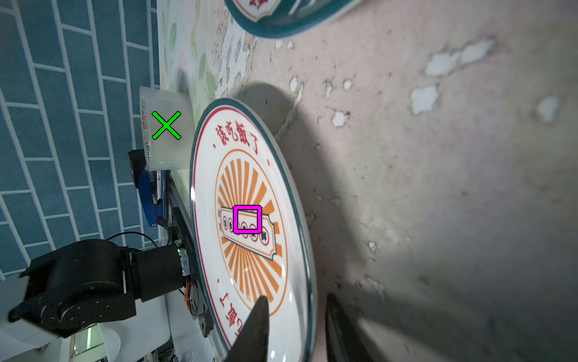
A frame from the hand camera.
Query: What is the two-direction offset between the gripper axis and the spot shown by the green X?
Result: Left 14.1 centimeters / up 4.4 centimeters
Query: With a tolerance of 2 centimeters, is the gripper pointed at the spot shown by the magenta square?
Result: Nope
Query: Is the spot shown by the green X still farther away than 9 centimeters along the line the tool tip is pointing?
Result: Yep
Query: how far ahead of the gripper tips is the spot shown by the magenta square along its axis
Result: 6.0 centimeters
